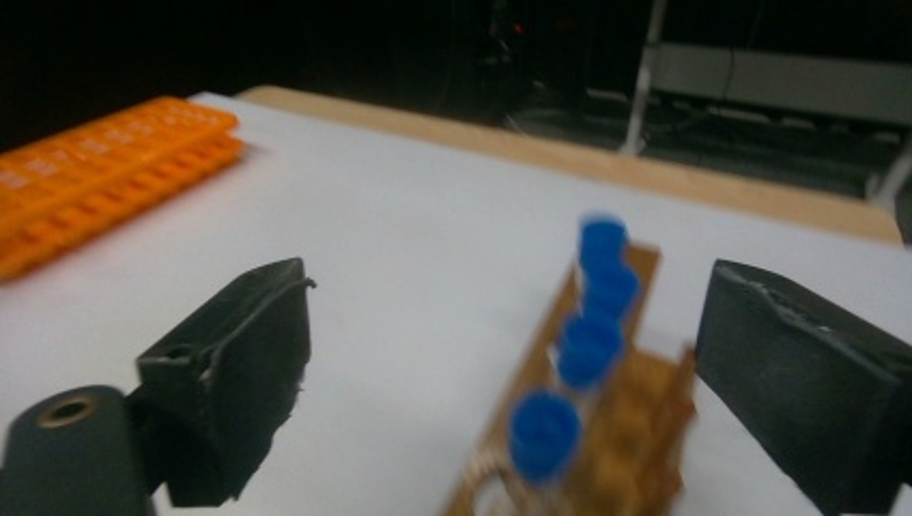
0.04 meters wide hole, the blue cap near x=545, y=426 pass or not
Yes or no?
yes

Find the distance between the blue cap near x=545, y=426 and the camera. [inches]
4.2 inches

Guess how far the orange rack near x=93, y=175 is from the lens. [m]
0.384 meters

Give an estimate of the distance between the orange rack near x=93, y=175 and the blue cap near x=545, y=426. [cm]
43.7 centimeters

